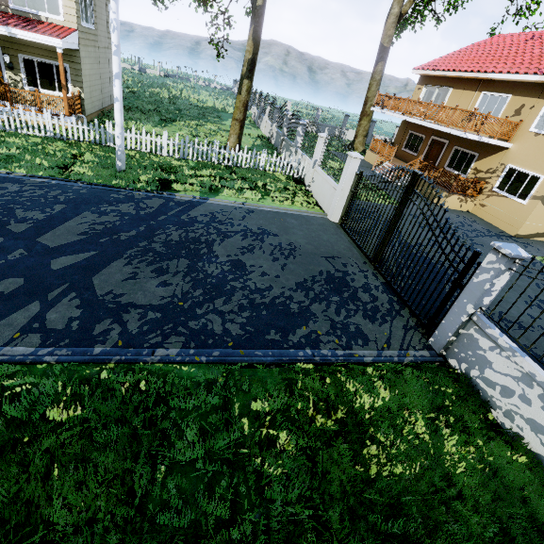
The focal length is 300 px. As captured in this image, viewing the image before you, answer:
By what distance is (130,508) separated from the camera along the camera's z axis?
3248 mm

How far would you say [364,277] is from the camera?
331 inches

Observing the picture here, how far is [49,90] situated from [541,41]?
87.4ft

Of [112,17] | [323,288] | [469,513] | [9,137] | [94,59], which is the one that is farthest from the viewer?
[94,59]

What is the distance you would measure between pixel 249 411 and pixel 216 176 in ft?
33.9

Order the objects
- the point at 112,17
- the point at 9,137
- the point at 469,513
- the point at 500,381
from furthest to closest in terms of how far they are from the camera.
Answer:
the point at 9,137 > the point at 112,17 > the point at 500,381 > the point at 469,513

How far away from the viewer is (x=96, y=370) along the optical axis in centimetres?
443

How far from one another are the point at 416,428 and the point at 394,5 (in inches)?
1115

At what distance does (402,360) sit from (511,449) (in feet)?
6.41

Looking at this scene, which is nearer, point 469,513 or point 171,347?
point 469,513

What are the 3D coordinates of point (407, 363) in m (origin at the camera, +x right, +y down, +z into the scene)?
(2.62, 1.75, 5.98)

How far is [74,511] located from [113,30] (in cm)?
1113

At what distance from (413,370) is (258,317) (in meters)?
3.16

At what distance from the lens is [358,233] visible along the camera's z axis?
399 inches

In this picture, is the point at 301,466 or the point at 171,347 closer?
the point at 301,466

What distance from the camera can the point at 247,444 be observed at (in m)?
4.00

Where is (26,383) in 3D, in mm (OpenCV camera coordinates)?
(-3309, 1490, 4051)

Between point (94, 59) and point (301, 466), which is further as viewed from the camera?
point (94, 59)

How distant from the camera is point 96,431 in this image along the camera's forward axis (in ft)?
12.4

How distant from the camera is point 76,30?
1256cm

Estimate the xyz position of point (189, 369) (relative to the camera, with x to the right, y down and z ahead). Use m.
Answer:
(-1.29, 1.49, 4.71)

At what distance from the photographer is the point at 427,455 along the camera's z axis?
4.29 meters

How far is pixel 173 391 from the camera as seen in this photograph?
14.2 feet
